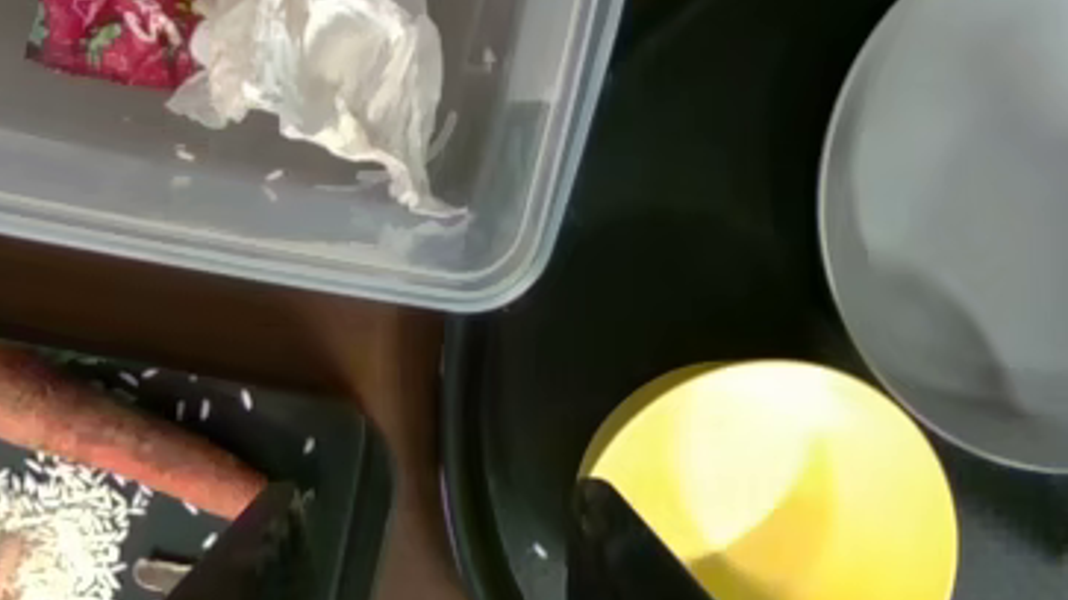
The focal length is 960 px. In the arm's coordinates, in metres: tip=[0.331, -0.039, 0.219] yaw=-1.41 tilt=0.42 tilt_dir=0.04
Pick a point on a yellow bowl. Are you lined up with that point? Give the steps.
Yellow bowl: at (760, 454)
Where the gripper would land: (412, 320)
Offset right in the image ≈ 0.121 m
Offset up in the image ≈ -0.063 m
Image right, in the arm's axes = (cos(yaw), sin(yaw)) = (cos(-1.41), sin(-1.41)) = (0.160, -0.987)
Image up, in the arm's axes = (-sin(yaw), cos(yaw)) = (0.987, 0.160)
Move = offset right × image right + offset up × image up = 0.121 × (0.160, -0.987) + (-0.063) × (0.987, 0.160) = (-0.043, -0.130) m
Goal = tip + move = (0.331, -0.039) + (-0.043, -0.130) = (0.288, -0.169) m
Distance to move = √((-0.043)² + (-0.130)²) = 0.137 m
Lined up (within 0.02 m)? 0.137 ≥ 0.02, so no
